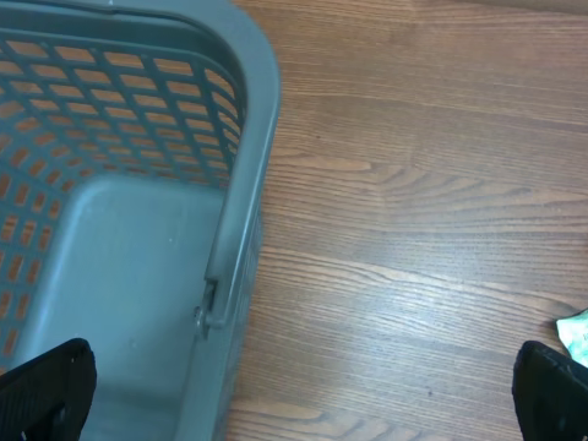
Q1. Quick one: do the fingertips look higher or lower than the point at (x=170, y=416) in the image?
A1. higher

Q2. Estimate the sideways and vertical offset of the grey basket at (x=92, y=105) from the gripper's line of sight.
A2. 0.167 metres left, 0.016 metres up

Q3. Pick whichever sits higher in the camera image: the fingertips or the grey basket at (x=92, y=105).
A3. the grey basket at (x=92, y=105)

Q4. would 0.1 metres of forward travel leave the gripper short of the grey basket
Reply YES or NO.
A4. YES

